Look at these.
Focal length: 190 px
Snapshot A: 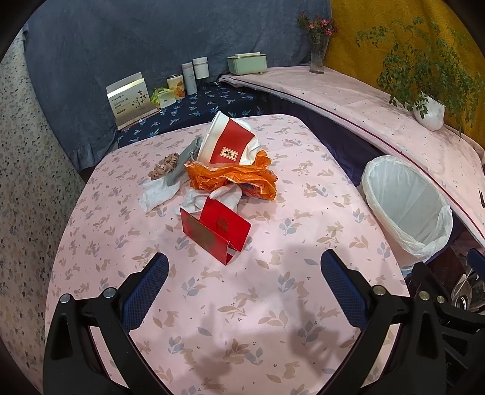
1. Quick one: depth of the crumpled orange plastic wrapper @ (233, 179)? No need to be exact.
Close to 23 cm.
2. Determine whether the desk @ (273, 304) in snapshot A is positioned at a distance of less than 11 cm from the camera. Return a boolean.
False
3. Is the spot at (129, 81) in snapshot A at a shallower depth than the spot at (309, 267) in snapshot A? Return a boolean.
False
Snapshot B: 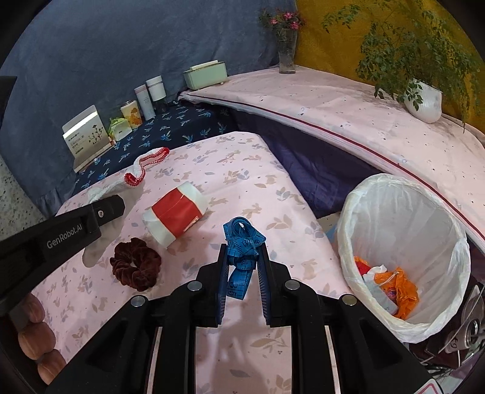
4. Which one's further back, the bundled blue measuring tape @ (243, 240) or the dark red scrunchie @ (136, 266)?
Farther: the dark red scrunchie
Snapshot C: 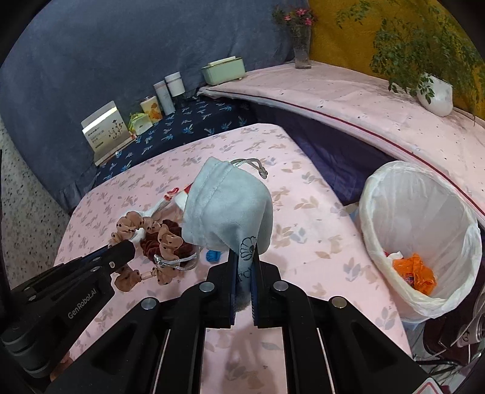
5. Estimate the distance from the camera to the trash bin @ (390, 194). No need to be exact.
Depth: 28 cm.
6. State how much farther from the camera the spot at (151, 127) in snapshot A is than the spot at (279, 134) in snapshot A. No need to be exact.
Around 21 cm deeper.
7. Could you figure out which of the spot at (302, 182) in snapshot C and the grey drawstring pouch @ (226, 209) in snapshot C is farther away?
That's the spot at (302, 182) in snapshot C.
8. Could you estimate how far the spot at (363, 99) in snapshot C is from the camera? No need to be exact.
42 cm or so.
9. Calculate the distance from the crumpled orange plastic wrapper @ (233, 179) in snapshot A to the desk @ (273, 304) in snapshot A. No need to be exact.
They're about 17 cm apart.
